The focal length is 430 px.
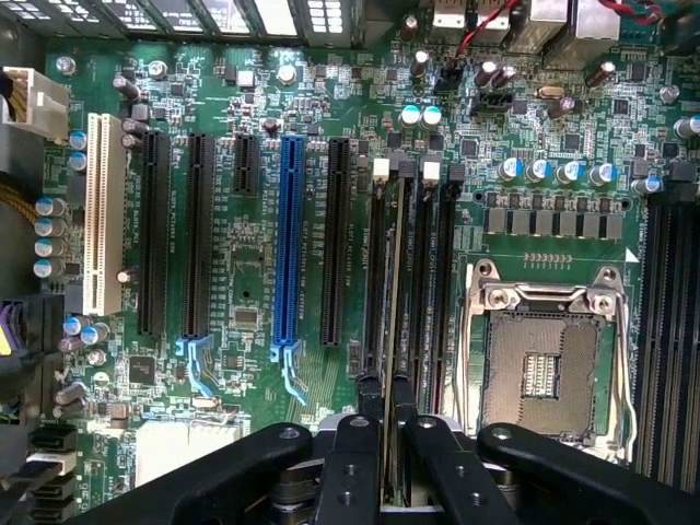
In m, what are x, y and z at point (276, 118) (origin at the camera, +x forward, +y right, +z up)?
(0.192, -0.033, 0.067)

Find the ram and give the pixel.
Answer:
(393,275)

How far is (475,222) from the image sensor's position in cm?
19.2

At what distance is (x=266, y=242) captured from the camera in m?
0.195

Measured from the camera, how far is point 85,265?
181 millimetres

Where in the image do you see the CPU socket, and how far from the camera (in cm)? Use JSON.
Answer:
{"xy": [544, 366], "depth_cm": 19.2}

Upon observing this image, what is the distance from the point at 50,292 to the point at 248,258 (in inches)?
3.65

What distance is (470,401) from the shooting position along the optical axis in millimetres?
194

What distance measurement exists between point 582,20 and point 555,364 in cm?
14.0

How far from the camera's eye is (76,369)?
0.198 m

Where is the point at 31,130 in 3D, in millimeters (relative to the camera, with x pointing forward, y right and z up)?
(178, -133, 57)

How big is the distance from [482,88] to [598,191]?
2.73 inches

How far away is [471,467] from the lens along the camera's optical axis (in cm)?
8.6

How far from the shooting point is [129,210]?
194 mm

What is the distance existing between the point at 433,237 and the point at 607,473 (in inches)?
4.71

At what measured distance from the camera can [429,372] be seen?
192 millimetres

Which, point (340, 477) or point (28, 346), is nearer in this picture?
point (340, 477)

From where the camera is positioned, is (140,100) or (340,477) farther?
(140,100)
